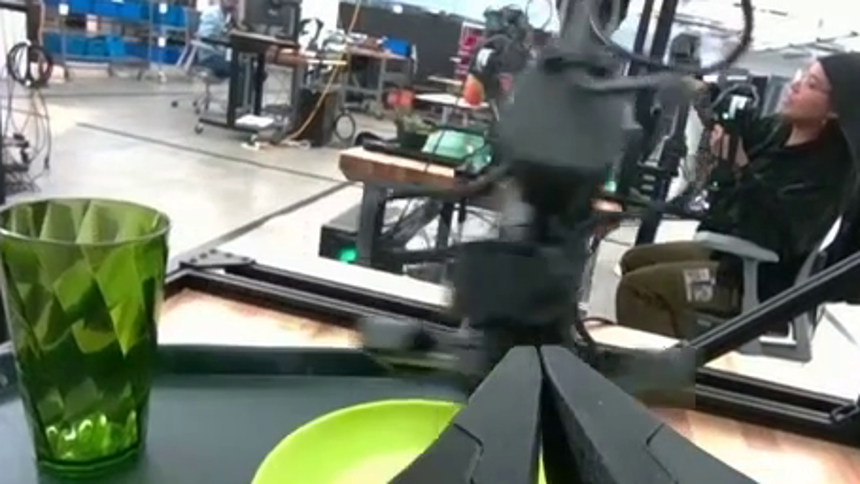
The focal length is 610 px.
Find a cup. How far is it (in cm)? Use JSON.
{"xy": [82, 246], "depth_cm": 33.1}
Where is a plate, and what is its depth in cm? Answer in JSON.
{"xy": [339, 460], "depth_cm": 41.9}
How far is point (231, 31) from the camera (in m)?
5.114
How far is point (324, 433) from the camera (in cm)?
42.1
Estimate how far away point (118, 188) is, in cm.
368.4
